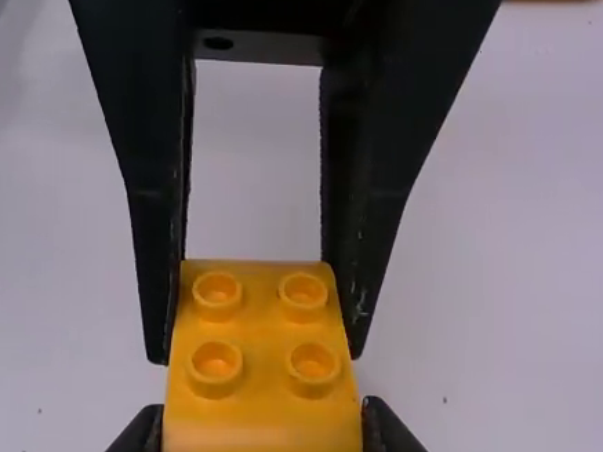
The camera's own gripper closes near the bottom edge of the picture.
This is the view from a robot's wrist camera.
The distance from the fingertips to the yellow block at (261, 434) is 0.4in.
